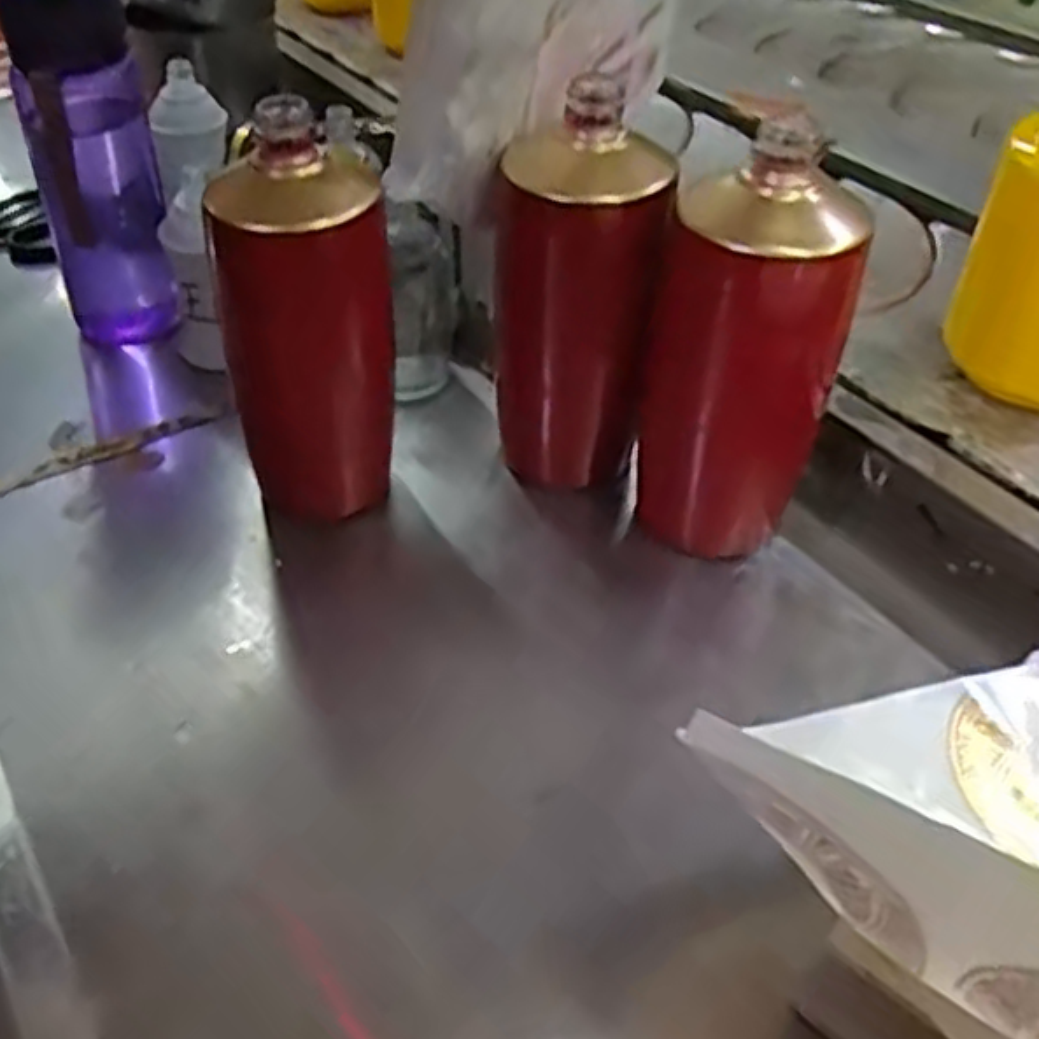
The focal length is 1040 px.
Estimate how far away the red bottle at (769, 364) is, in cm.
46.6
